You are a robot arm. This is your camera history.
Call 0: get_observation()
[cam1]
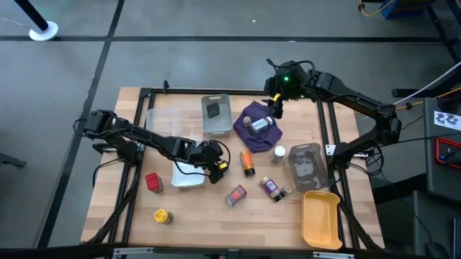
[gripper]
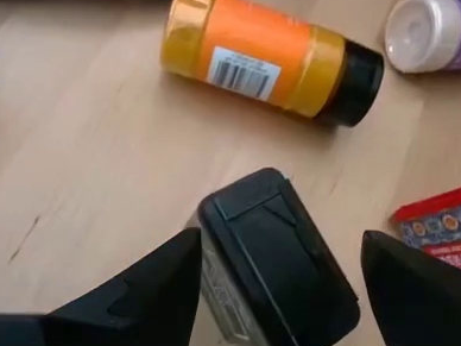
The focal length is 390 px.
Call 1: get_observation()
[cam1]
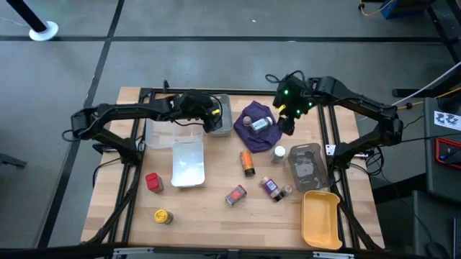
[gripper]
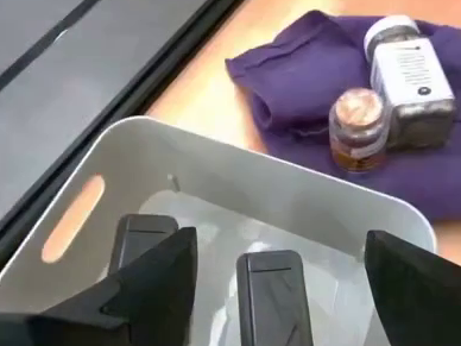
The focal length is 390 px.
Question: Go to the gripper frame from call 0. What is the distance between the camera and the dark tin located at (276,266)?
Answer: Approximately 4.6 inches

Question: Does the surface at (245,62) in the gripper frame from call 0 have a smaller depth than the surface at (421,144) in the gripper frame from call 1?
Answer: Yes

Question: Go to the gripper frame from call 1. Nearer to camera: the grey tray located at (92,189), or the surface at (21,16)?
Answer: The grey tray located at (92,189)

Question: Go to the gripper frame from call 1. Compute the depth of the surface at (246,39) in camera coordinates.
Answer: Approximately 15.0 inches

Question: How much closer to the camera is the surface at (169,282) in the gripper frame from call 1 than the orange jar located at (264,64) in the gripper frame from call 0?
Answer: 4.4 inches

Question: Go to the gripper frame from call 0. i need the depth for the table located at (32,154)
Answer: Approximately 7.5 inches

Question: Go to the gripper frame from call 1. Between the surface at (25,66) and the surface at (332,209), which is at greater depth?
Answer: The surface at (25,66)

